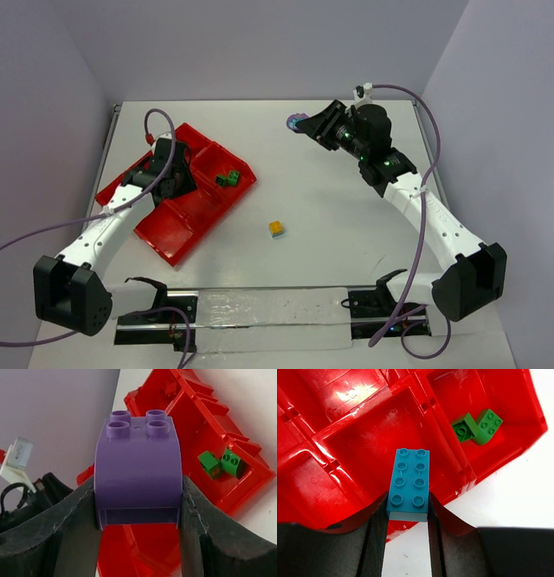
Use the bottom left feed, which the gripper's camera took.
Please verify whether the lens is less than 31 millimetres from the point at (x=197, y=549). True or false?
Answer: False
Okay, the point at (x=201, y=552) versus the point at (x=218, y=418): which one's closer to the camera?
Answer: point at (x=201, y=552)
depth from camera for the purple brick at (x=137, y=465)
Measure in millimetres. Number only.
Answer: 124
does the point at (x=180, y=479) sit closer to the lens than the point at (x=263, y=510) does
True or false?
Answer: True
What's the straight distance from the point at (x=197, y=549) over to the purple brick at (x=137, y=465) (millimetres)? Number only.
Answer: 54
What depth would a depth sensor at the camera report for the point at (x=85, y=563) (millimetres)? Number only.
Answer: 111
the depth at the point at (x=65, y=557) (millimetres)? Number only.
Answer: 87
